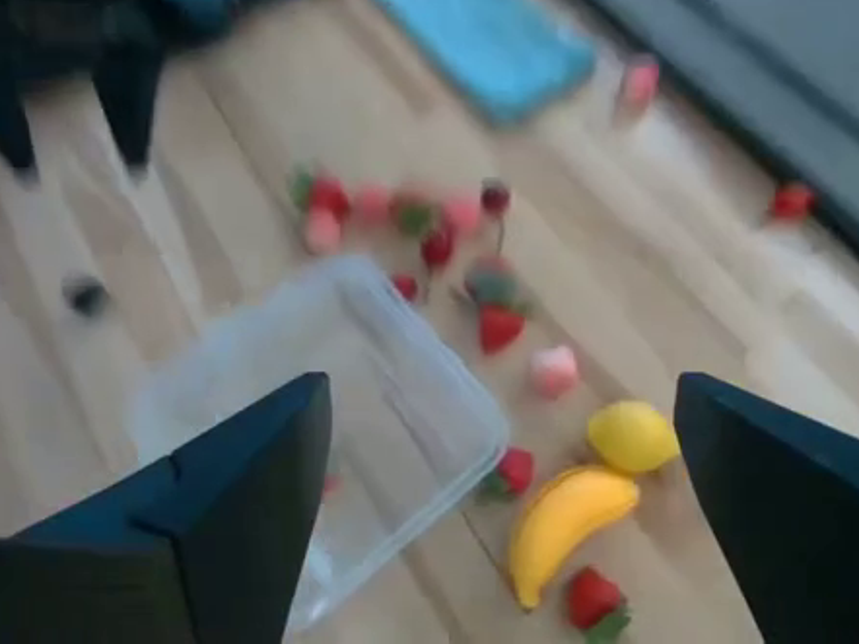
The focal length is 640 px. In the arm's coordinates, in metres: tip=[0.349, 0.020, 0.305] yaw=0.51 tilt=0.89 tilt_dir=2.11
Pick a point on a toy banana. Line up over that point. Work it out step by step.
Toy banana: at (572, 526)
Going straight down, the gripper lands at: (498, 586)
Offset right in the picture ≈ 0.044 m
Offset up in the picture ≈ 0.031 m
Picture right, in the arm's axes = (cos(yaw), sin(yaw)) = (cos(0.51), sin(0.51)) = (0.873, 0.488)
Picture up, in the arm's axes = (-sin(yaw), cos(yaw)) = (-0.488, 0.873)
Move = offset right × picture right + offset up × picture up = 0.044 × (0.873, 0.488) + 0.031 × (-0.488, 0.873) = (0.023, 0.049) m
Goal = tip + move = (0.349, 0.020) + (0.023, 0.049) = (0.372, 0.069) m
Length of the move = √(0.023² + 0.049²) = 0.054 m
Lined up already (within 0.02 m)? 0.054 ≥ 0.02, so no
